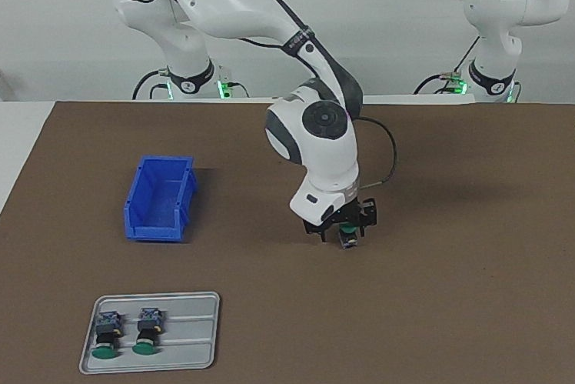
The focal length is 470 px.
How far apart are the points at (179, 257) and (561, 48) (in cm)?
169.5
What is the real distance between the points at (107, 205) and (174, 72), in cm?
42.5
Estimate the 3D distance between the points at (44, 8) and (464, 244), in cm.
164.9
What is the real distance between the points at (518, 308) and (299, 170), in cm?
55.7
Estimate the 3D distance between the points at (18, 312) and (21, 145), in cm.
44.4
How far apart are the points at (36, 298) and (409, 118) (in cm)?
91.5
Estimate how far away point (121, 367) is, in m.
0.842
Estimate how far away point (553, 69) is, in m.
1.993
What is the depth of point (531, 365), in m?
0.858
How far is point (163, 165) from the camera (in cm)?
104.8
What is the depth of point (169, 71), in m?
1.281
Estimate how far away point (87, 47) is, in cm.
180.1
